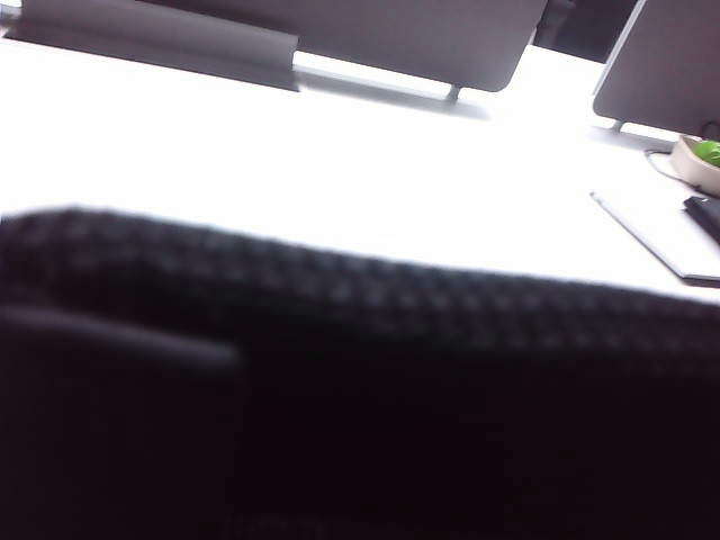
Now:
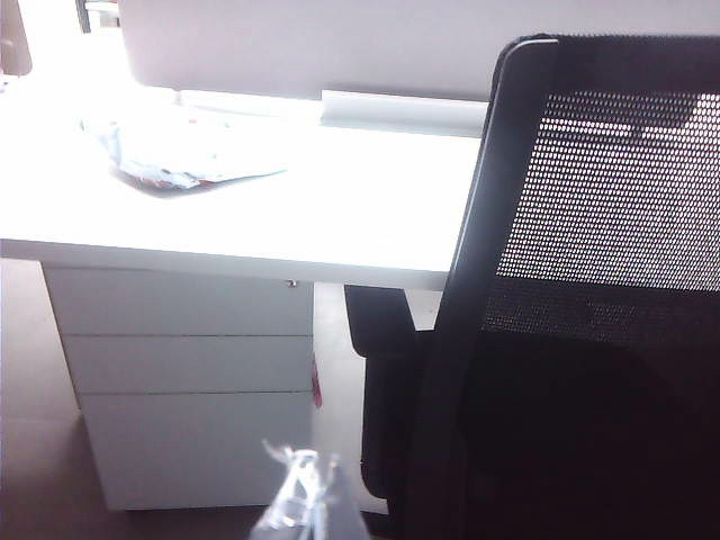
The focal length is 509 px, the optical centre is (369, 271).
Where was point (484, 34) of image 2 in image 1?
out of view
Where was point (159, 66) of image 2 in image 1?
out of view
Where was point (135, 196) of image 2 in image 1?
out of view
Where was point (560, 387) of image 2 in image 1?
out of view
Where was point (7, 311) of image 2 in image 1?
out of view
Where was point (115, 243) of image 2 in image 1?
out of view
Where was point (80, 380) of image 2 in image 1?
out of view
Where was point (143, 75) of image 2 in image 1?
out of view
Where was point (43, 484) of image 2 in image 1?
out of view
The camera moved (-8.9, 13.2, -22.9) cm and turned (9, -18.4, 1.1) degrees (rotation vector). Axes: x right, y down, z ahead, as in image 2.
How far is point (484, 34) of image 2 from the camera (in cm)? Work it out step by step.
In image 1: out of view, so can't triangulate
Depth by eye ~ 107.5 cm
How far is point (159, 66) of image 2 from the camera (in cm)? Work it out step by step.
In image 1: out of view, so can't triangulate
Depth by eye ~ 114.7 cm
